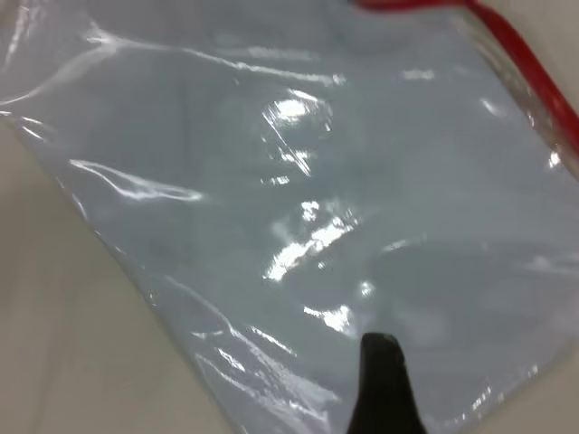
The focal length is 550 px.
Query: Find the bag. Give the pixel, then the depth in centimeters.
Result: <271, 180>, 31.1 centimeters
